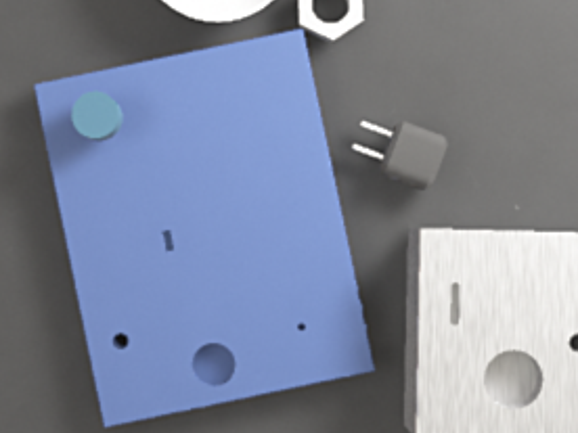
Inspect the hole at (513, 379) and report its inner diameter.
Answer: 29 mm.
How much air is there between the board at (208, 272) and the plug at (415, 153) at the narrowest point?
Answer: 13 mm.
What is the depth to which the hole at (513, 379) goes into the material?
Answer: 15 mm.
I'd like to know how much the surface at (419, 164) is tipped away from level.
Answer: 1 degree.
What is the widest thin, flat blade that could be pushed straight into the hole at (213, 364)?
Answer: 22 mm.
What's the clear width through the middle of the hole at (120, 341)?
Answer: 8 mm.
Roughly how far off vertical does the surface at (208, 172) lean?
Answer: 90 degrees.
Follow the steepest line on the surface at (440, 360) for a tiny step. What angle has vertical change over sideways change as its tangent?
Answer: 0 degrees.
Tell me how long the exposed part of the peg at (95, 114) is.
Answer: 23 mm.
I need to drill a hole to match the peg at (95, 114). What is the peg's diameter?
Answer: 24 mm.
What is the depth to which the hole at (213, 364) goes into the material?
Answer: 9 mm.
